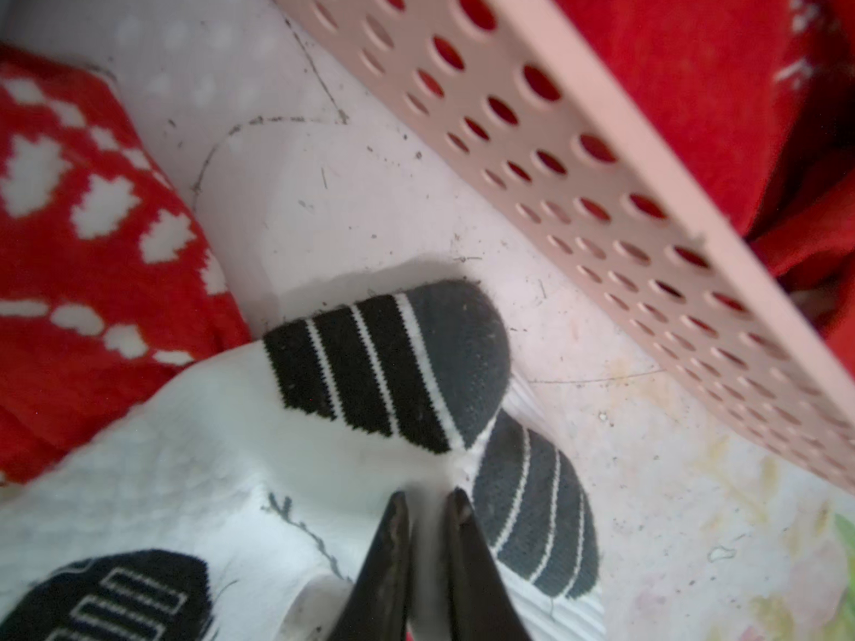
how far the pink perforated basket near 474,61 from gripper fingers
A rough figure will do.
roughly 10 cm
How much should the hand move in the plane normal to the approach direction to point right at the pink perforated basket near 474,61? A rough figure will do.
right by 1 cm / up by 9 cm
